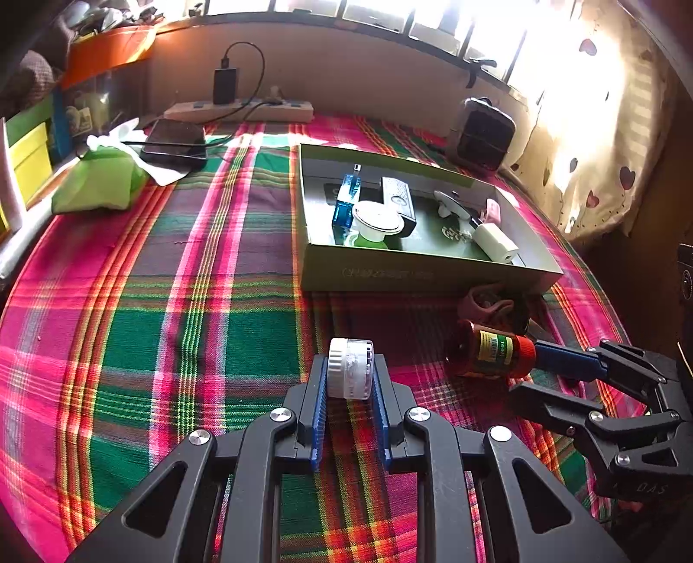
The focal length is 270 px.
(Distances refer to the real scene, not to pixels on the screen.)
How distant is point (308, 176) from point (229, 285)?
0.146 meters

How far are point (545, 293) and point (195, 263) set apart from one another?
0.316 metres

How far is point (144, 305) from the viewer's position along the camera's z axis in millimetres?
123

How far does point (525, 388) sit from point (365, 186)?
0.224m

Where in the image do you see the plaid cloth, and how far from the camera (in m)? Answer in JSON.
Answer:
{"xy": [173, 347], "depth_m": 0.115}

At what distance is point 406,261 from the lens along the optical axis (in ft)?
0.482

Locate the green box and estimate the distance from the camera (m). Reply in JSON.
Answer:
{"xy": [412, 273], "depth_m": 0.156}

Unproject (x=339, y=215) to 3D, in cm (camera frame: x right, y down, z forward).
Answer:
(-0.5, -5.9, 19.2)

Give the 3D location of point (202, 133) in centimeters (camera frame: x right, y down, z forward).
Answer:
(-18.6, -20.8, 26.3)

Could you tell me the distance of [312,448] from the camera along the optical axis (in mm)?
70

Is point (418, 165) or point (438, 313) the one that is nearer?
point (438, 313)

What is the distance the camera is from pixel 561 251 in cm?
31.7

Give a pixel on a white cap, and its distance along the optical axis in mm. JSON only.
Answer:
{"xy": [350, 368], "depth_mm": 105}

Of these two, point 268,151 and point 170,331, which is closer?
point 170,331

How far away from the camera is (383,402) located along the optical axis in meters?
0.087

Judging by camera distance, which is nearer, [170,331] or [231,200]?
[170,331]

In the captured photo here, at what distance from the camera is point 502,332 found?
0.439ft

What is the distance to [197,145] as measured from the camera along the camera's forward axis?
221mm

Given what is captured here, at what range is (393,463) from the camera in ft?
0.214

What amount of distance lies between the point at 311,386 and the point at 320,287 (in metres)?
0.071
